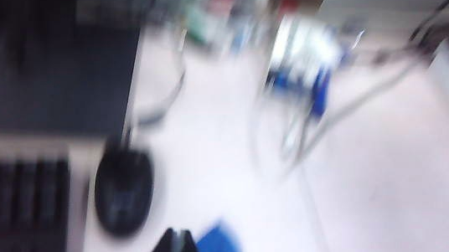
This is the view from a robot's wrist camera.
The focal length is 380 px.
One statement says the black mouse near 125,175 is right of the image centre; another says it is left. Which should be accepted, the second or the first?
The second
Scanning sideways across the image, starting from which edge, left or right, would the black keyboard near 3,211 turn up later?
Right
